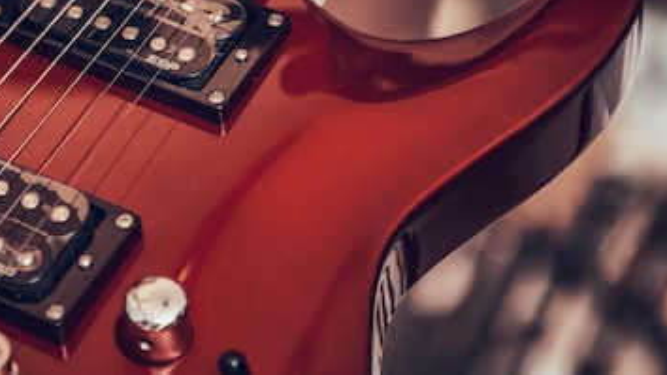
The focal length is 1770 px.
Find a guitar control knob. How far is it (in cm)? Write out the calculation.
Location: (155, 321)
Edges: (149, 362), (161, 277)
Apparent size = √((161 − 149)² + (362 − 277)²) = 86 px
Physical size ≈ 2.3 cm
Distance from the camera = focal length × physical size ÷ apparent size = 1770 × 2.3 ÷ 86 = 47.3 cm
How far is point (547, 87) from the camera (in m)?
0.53
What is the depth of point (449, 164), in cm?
51.6
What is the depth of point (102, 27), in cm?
55.5
